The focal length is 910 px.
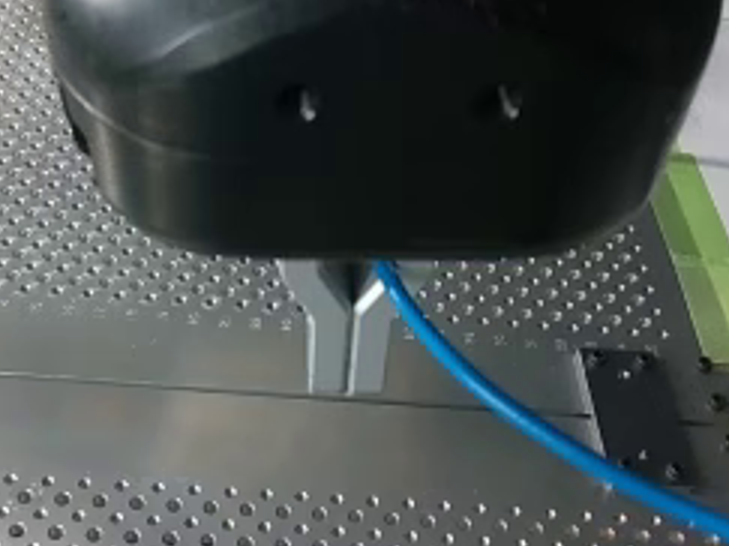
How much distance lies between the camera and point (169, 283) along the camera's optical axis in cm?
59.2

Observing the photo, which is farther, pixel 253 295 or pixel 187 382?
pixel 253 295

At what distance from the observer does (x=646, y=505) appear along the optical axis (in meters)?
0.530

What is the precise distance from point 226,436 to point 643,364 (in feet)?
0.889

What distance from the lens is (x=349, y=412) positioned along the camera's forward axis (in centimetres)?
54.3

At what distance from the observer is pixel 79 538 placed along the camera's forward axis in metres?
0.459

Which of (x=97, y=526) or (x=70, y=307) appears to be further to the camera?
(x=70, y=307)

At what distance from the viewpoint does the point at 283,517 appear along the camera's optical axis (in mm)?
491

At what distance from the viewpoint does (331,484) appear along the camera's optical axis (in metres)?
0.506

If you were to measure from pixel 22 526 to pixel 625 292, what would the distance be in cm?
42.2

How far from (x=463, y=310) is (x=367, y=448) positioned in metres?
0.132

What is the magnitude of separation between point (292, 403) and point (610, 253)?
0.892ft

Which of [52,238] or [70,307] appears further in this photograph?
[52,238]

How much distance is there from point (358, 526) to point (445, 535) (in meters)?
0.048

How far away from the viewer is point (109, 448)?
49.9 cm

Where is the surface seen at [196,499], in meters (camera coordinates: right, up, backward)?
(-0.091, -0.124, -0.486)

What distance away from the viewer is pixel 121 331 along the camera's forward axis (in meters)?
0.558

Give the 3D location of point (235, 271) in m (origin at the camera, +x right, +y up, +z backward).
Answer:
(-0.087, 0.001, -0.608)

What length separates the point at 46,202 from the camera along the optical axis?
0.626m

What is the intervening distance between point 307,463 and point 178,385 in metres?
0.092

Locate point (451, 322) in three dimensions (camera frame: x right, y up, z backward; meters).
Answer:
(0.057, -0.033, -0.606)

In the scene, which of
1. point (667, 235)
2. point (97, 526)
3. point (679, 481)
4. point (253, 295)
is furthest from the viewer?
point (667, 235)

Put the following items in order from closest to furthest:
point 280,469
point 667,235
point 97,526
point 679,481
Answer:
point 97,526 < point 280,469 < point 679,481 < point 667,235
